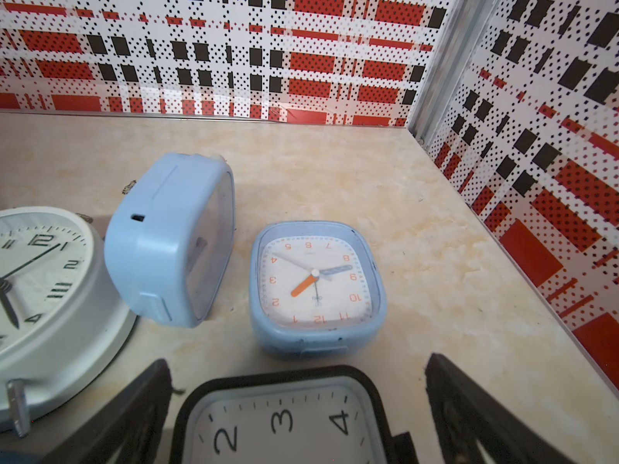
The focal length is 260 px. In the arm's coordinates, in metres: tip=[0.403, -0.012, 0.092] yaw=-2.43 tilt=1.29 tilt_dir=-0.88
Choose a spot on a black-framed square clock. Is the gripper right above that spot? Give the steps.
Black-framed square clock: at (281, 421)
Going straight down, the gripper lands at: (284, 414)
Gap right in the picture ≈ -0.001 m
Gap up in the picture ≈ -0.003 m
Picture right, in the arm's axes = (cos(yaw), sin(yaw)) = (cos(-2.43), sin(-2.43)) = (-0.757, -0.653)
Picture up, in the arm's axes = (-sin(yaw), cos(yaw)) = (0.653, -0.757)
Move = gap right * picture right + gap up * picture up = -0.001 * (-0.757, -0.653) + (-0.003) * (0.653, -0.757) = (-0.001, 0.003) m
Goal = tip + move = (0.403, -0.012) + (-0.001, 0.003) = (0.402, -0.009) m
Distance to move = sqrt((-0.001)^2 + 0.003^2) = 0.003 m
Lined up (within 0.02 m)? 0.003 < 0.02, so yes
